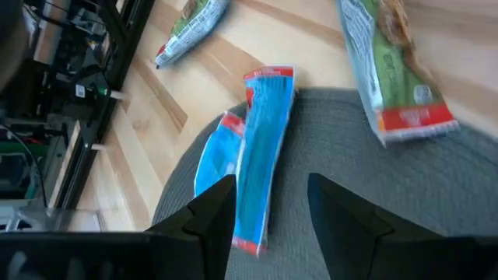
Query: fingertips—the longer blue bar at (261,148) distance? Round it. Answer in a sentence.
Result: The gap between the jaw tips and the longer blue bar at (261,148) is about 6 centimetres.
